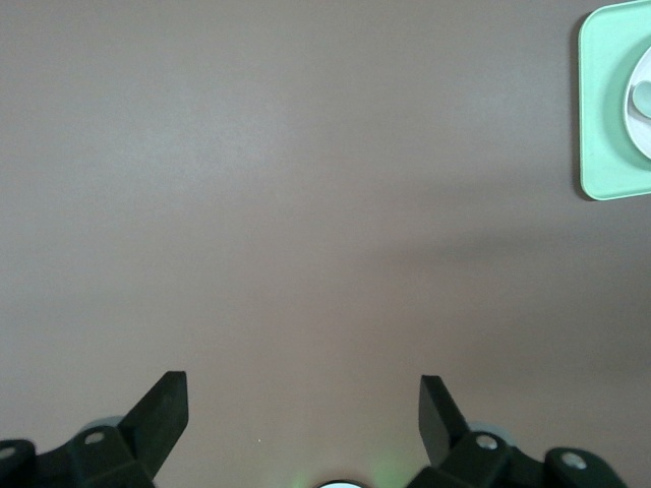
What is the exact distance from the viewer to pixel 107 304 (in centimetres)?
64.6

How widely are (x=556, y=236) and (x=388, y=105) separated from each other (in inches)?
13.05

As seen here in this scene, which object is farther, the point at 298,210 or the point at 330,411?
the point at 330,411

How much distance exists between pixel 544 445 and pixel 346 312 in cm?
43.1

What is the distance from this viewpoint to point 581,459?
0.320ft

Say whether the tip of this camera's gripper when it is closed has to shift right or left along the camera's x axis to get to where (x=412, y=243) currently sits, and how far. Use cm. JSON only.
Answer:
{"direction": "right", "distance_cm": 14.1}

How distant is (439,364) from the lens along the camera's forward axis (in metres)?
0.659

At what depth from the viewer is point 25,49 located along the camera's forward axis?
562 mm

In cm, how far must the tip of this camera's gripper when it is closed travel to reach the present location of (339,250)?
46.0

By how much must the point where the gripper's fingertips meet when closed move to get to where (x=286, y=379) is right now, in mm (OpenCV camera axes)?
(-62, 161, 506)

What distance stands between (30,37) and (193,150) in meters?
0.273

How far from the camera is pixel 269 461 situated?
2.321 feet

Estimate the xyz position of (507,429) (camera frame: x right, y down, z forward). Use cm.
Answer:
(31.2, 31.7, 68.4)

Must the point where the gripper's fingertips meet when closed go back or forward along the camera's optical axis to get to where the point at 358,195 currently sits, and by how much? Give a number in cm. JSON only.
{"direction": "forward", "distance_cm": 43.7}

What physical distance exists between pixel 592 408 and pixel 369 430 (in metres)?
0.385

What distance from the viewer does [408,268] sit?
2.050 feet

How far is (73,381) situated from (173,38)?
58.8 centimetres

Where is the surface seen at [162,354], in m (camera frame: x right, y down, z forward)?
(-0.282, 0.179, 0.664)

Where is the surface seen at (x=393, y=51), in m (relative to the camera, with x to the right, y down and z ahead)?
(0.091, -0.280, 0.556)

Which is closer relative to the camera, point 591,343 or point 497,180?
point 497,180

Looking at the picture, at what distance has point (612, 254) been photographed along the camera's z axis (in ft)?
2.017

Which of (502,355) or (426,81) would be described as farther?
(502,355)

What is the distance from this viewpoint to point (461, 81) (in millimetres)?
564

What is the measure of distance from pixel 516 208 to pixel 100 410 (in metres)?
0.778

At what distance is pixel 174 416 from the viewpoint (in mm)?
141
